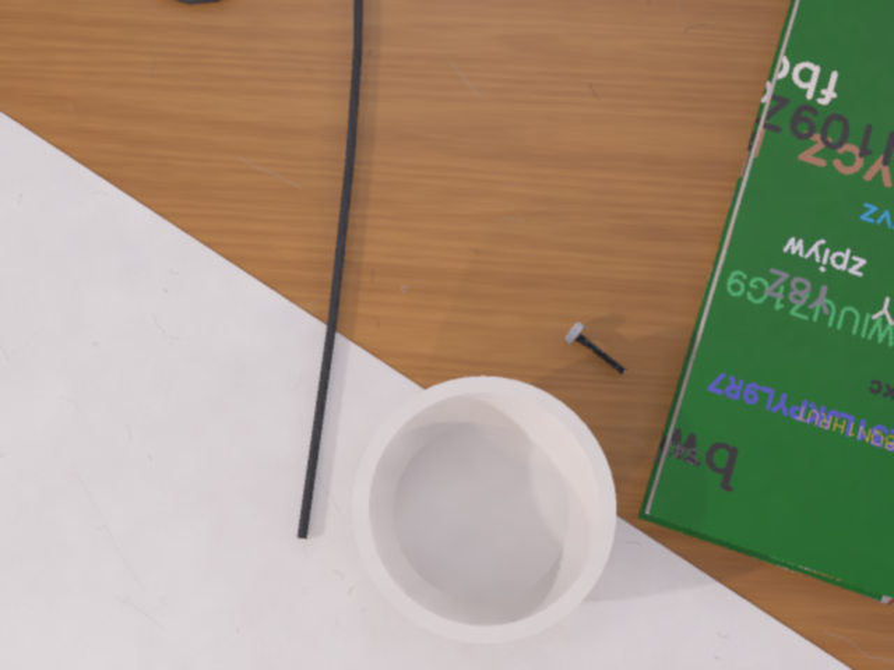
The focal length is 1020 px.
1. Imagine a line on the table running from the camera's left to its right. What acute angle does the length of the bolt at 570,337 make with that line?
Approximately 39 degrees
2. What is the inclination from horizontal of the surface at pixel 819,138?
Approximately 0 degrees
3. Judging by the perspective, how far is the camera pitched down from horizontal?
Approximately 77 degrees
